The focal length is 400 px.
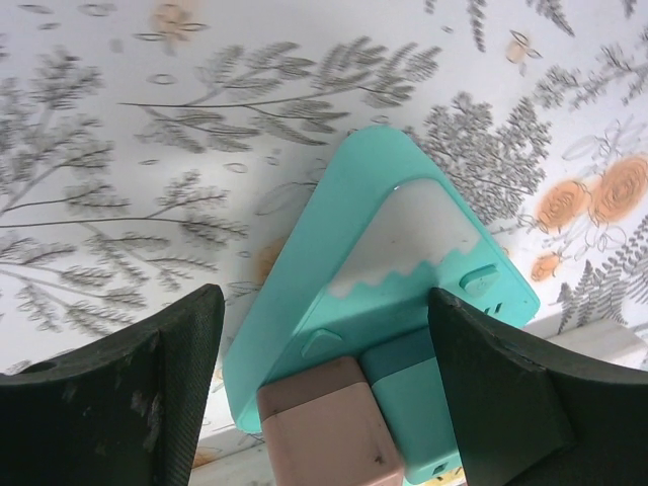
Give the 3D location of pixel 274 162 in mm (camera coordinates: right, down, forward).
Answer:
(-17, -30, 149)

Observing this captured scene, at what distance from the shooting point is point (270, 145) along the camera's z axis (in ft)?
0.476

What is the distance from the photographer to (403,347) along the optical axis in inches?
5.78

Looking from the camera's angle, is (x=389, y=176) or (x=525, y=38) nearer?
(x=389, y=176)

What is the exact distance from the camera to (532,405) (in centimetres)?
7.2

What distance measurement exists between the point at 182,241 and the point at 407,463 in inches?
4.35

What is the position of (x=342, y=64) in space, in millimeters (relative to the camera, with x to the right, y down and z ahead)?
(8, -63, 139)

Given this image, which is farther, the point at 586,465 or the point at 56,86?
the point at 56,86

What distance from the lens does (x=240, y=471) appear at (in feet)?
0.688

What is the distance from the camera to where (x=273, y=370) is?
0.458ft

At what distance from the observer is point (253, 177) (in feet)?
0.488

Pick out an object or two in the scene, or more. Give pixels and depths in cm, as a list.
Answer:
- teal socket block [349,233]: 11.8 cm
- pink plug [329,430]: 13.0 cm
- teal plug [410,390]: 13.6 cm

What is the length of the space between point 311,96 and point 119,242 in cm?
8.7

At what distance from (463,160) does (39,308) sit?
0.181 m

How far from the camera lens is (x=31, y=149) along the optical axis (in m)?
0.122

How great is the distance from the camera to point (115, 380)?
75 millimetres

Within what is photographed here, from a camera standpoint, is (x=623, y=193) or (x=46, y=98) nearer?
(x=46, y=98)

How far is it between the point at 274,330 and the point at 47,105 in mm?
101
